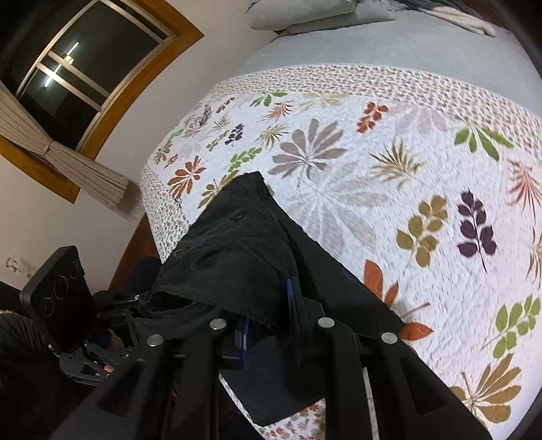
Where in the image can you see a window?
(84,57)

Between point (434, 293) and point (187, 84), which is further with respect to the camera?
point (187, 84)

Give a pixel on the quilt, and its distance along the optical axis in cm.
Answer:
[372,169], 28.8 cm

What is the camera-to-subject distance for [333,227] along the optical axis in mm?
285

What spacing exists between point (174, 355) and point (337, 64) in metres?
0.747

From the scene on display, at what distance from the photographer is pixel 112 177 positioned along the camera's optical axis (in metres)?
1.169

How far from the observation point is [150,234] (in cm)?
168.3

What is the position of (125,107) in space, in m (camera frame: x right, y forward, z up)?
(-1.083, 1.065, 0.923)

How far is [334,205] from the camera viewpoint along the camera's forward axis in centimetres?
30.1

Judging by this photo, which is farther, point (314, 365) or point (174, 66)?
point (174, 66)

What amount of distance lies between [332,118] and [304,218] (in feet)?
0.832

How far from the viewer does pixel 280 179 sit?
0.398 m

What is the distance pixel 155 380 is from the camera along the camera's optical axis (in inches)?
1.87

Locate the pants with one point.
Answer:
(236, 244)

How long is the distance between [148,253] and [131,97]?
1302 mm

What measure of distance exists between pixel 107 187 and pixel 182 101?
88.0cm

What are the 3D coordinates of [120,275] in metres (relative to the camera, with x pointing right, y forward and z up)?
(-1.504, 1.651, -0.452)

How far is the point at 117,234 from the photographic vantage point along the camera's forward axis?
1.497 meters

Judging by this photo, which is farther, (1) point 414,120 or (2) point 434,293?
(1) point 414,120

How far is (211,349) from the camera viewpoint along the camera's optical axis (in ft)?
0.222
